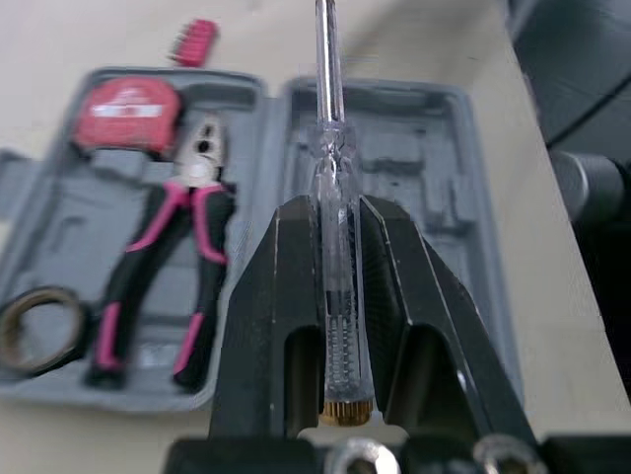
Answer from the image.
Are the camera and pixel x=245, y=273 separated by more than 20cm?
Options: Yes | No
No
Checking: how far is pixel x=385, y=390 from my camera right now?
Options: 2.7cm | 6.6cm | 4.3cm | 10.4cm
6.6cm
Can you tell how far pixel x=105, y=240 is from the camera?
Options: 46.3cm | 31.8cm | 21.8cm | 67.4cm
21.8cm
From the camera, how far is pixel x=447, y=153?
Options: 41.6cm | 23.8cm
23.8cm
